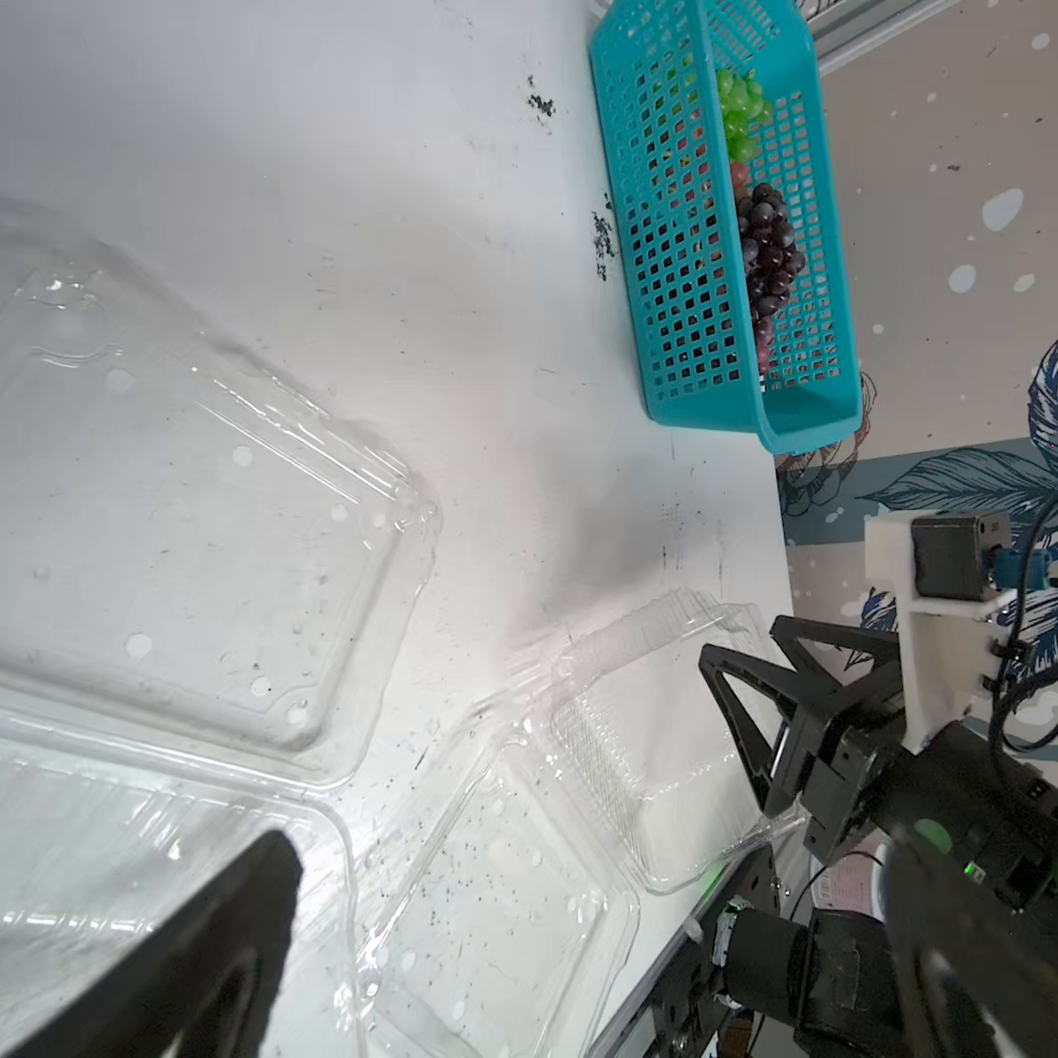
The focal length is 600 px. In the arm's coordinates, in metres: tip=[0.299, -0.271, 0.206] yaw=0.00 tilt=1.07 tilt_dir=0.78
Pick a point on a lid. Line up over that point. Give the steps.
Lid: pixel (56, 504)
Going straight down, the gripper lands at: (165, 742)
Gap right in the picture ≈ -0.039 m
Gap up in the picture ≈ 0.073 m
Picture right, in the arm's axes = (cos(yaw), sin(yaw)) = (cos(0.00), sin(0.00)) = (1.000, 0.000)
Picture up, in the arm's axes = (-sin(yaw), cos(yaw)) = (0.000, 1.000)
Move = gap right × picture right + gap up × picture up = -0.039 × (1.000, 0.000) + 0.073 × (0.000, 1.000) = (-0.039, 0.073) m
New position = tip + move = (0.299, -0.271) + (-0.039, 0.073) = (0.260, -0.198) m
Length of the move = √((-0.039)² + 0.073²) = 0.083 m
Lined up to begin with (within 0.02 m)? 0.083 ≥ 0.02, so no
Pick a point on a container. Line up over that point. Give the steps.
Container: pixel (585, 799)
Going straight down, the gripper lands at: (165, 742)
Gap right in the picture ≈ 0.237 m
Gap up in the picture ≈ -0.060 m
Picture right, in the arm's axes = (cos(yaw), sin(yaw)) = (cos(0.00), sin(0.00)) = (1.000, 0.000)
Picture up, in the arm's axes = (-sin(yaw), cos(yaw)) = (0.000, 1.000)
Move = gap right × picture right + gap up × picture up = 0.237 × (1.000, 0.000) + (-0.060) × (0.000, 1.000) = (0.237, -0.060) m
New position = tip + move = (0.299, -0.271) + (0.237, -0.060) = (0.536, -0.331) m
Length of the move = √(0.237² + (-0.060)²) = 0.244 m
Lined up to begin with (within 0.02 m)? 0.244 ≥ 0.02, so no
